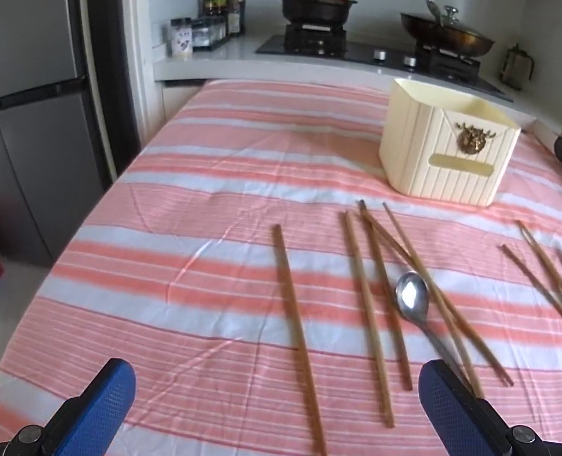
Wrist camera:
Q: Say the depth of the steel spoon at (414, 301).
(A) 21.7 inches
(B) 10.5 inches
A: B
Q: Camera distance of pixel (462, 439)?
(A) 1.4 inches
(B) 0.3 inches
(C) 0.7 inches
(D) 2.8 inches
A: D
Q: between the striped tablecloth at (225, 211) and pixel (153, 36) which is further from camera
(A) the striped tablecloth at (225, 211)
(B) pixel (153, 36)
A: B
